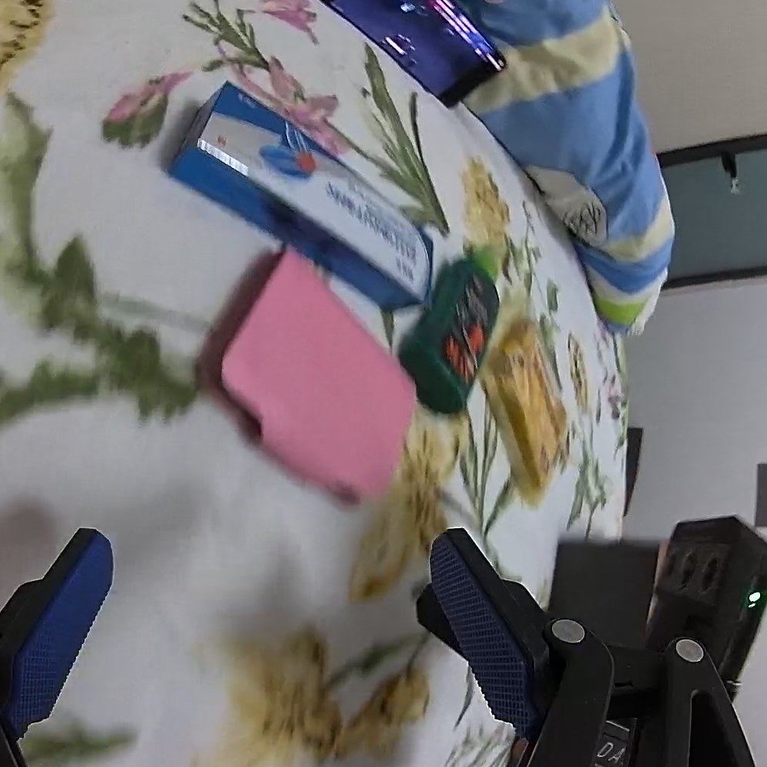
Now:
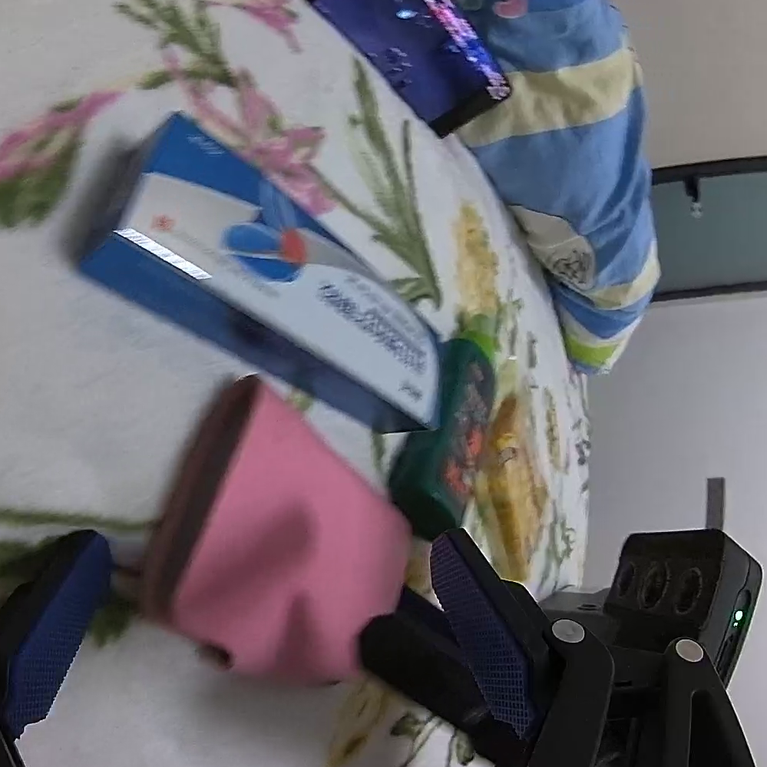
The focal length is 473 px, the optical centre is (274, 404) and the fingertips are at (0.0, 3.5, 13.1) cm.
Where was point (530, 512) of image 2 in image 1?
[546, 427]
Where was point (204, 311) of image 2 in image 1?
[251, 198]
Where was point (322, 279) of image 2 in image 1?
[327, 183]
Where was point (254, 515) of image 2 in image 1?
[279, 334]
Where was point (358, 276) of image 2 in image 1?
[358, 188]
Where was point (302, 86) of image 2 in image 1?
[319, 67]
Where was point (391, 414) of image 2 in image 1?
[392, 289]
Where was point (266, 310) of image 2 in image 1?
[291, 197]
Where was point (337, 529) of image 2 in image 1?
[348, 359]
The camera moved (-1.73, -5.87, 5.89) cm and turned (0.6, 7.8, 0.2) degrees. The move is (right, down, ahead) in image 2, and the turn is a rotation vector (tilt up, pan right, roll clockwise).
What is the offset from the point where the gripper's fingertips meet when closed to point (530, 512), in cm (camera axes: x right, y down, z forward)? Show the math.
Same point in image 1: (546, 427)
Lens distortion: too large to triangulate
Depth by eye ≈ 30.9 cm
Right of the camera ≈ 19.1 cm
Down from the camera ≈ 8.1 cm
Offset = (right, down, depth) − fingertips = (19.1, 8.1, 30.9) − (0.0, 3.5, 13.1) = (19.1, 4.6, 17.8) cm
Between the fingers? no
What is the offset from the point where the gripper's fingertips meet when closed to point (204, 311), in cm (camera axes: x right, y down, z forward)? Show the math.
Same point in image 1: (251, 198)
Lens distortion: too large to triangulate
Depth by eye ≈ 11.8 cm
Right of the camera = (x − centre x) × depth ÷ focal length = (204 − 274) × 11.8 ÷ 473 = -1.7 cm
Down from the camera = (y − centre y) × depth ÷ focal length = (311 − 404) × 11.8 ÷ 473 = -2.3 cm
Offset = (right, down, depth) − fingertips = (-1.7, -2.3, 11.8) − (0.0, 3.5, 13.1) = (-1.7, -5.8, -1.3) cm
Between the fingers? no
